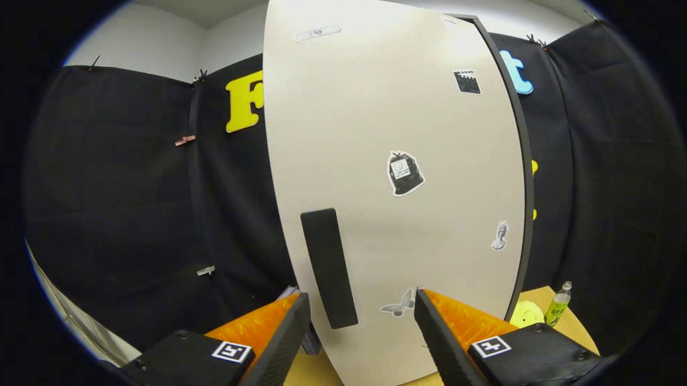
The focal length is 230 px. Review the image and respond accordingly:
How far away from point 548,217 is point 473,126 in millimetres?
866

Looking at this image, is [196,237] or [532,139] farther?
[196,237]

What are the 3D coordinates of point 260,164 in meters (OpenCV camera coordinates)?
(-0.334, -0.131, 0.881)

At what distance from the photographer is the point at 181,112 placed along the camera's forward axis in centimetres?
86.1

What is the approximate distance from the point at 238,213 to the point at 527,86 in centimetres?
140.7

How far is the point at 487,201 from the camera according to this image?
0.280 meters

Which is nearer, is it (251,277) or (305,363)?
(305,363)

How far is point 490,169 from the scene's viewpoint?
0.276 metres

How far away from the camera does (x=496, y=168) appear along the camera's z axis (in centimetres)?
27.6

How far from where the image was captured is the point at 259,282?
0.903 meters

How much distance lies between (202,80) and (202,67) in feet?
0.472

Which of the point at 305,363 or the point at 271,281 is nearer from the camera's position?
the point at 305,363

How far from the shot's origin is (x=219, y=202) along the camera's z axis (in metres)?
0.905

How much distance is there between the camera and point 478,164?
274 millimetres

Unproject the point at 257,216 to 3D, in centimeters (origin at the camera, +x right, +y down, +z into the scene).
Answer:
(-35.3, 10.5, 88.9)

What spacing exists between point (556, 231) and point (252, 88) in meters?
1.551

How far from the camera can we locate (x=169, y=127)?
0.799 m

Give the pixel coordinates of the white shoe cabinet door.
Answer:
[389, 149]
